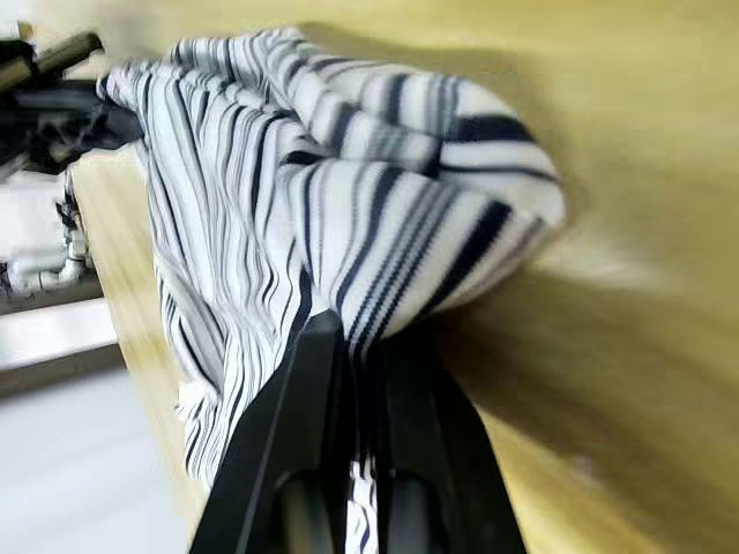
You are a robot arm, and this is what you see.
Operator: Tell me the distance from the viewpoint to the surface at (282,305). Answer in millimetres. Just the number.
Robot: 121
Operator: Where along the depth axis is the surface at (441,117), counting from the camera (millimetres)? Just the number.
Robot: 64
Operator: Camera-to-surface at (433,284) range (millimetres)? Just the number.
Robot: 67
